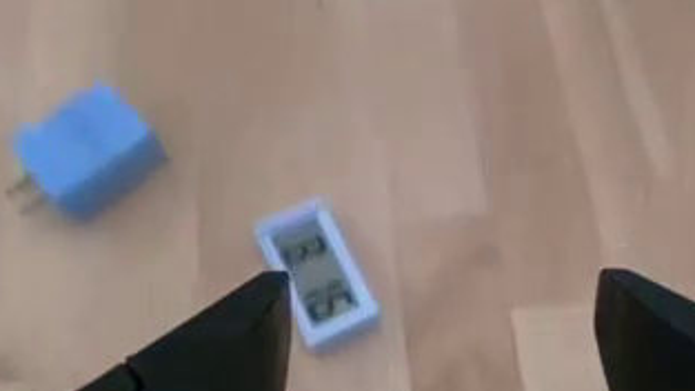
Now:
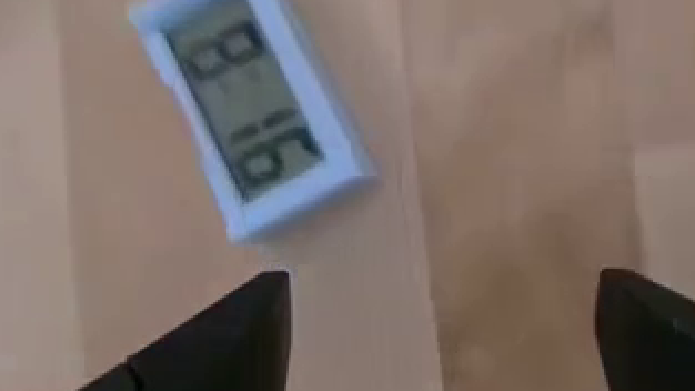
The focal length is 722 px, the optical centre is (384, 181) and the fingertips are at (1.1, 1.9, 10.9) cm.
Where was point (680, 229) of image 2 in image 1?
[537, 349]
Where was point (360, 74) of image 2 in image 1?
[373, 267]
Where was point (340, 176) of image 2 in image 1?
[366, 314]
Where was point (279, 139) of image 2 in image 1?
[333, 297]
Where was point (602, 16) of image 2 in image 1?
[494, 246]
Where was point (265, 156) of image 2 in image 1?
[325, 305]
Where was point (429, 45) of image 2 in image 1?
[409, 255]
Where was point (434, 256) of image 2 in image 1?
[412, 362]
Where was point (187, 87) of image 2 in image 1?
[284, 266]
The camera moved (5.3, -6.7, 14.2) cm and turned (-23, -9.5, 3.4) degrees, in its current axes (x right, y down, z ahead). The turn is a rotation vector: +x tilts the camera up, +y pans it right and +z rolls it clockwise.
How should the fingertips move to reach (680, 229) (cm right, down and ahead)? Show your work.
In image 1: (537, 349)
Lens distortion: small
Corrected for the turn = (537, 349) rotated by (23, 9.5, -3.4) degrees = (669, 42)
Disparity in y = 42 - 229 = -187 px
Pixels from centre = 42 - 181 = -139 px
Depth = (focal length · move down - pixels from centre · move ahead) / disparity = (722 · (-6.7) - (-139) · 14.2) / (-187) = (-4837.4 - (-1973.8)) / (-187) = -2863.6 / (-187) = 15.3 cm
Right of the camera = (x - centre x) · depth / focal length = (680 - 384) · 15.3 / 722 = 6.3 cm
Down from the camera = (y - centre y) · depth / focal length = (229 - 181) · 15.3 / 722 = 1.0 cm
Offset = (right, down, depth) - fingertips = (6.3, 1.0, 15.3) - (1.1, 1.9, 10.9) = (5.2, -0.9, 4.4) cm
Is that point where the fingertips would close? no
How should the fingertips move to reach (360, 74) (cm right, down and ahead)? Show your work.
In image 1: (373, 267)
Lens distortion: small
Corrected for the turn = (373, 267) rotated by (23, 9.5, -3.4) degrees = (493, -33)
Disparity in x = 493 - 360 = 133 px
Pixels from centre = 493 - 384 = 109 px
Depth = (focal length · move right - pixels from centre · move ahead) / disparity = (722 · 5.3 - 109 · 14.2) / 133 = (3826.6 - 1547.8) / 133 = 2278.8 / 133 = 17.1 cm
Right of the camera = (x - centre x) · depth / focal length = (360 - 384) · 17.1 / 722 = -0.6 cm
Down from the camera = (y - centre y) · depth / focal length = (74 - 181) · 17.1 / 722 = -2.5 cm
Offset = (right, down, depth) - fingertips = (-0.6, -2.5, 17.1) - (1.1, 1.9, 10.9) = (-1.7, -4.4, 6.2) cm
Is that point where the fingertips would close? no
